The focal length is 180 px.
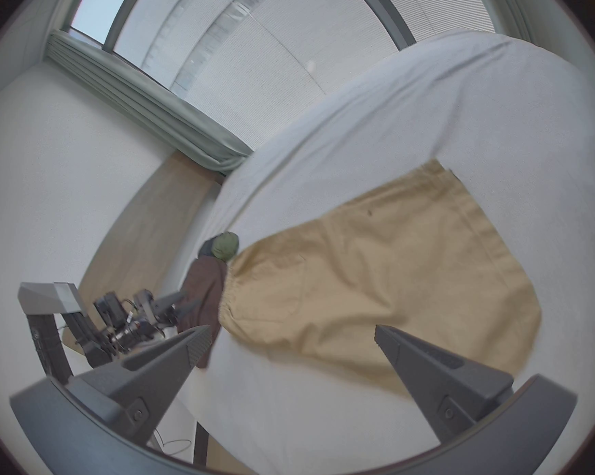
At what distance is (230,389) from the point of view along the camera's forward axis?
27.0cm

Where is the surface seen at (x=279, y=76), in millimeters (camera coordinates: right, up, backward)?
(-108, 1018, -881)

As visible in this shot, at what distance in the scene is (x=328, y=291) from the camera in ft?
0.831

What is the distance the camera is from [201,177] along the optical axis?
1.210 m

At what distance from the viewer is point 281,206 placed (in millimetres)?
485

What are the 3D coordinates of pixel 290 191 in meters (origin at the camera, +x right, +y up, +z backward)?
(-0.021, 0.132, -0.496)

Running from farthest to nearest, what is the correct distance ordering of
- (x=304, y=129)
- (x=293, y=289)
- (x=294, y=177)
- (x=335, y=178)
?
(x=304, y=129) > (x=294, y=177) > (x=335, y=178) > (x=293, y=289)

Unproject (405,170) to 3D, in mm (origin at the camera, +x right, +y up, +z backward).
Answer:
(180, 112, -259)

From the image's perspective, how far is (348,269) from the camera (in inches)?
9.64

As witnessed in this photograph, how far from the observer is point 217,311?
17.01 inches

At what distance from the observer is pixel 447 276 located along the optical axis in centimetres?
15.8

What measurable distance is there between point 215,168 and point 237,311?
1.251 m

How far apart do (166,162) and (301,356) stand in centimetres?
142.4

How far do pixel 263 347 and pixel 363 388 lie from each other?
18.8cm

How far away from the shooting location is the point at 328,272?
26.6 cm

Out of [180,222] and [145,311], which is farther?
[180,222]

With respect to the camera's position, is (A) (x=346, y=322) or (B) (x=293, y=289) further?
(B) (x=293, y=289)

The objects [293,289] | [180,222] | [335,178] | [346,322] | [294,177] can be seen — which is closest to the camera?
[346,322]

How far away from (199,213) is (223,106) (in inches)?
31.22

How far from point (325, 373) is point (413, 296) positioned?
0.145 metres

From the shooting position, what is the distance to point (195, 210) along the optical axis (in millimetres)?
1098

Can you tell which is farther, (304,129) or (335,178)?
(304,129)

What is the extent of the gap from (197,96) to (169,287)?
129.2cm
